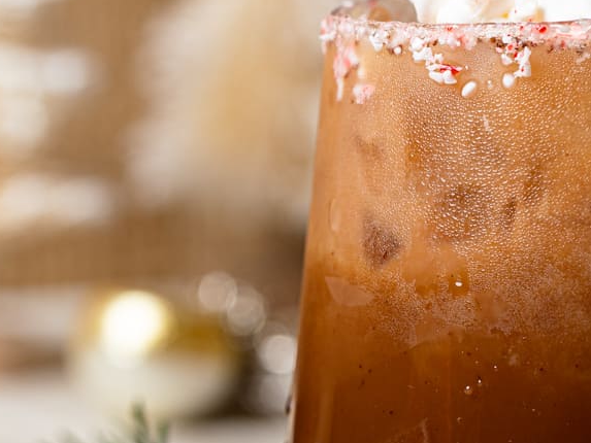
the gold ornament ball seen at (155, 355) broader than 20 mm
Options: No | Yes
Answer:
Yes
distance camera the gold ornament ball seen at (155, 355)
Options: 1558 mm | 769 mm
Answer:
769 mm
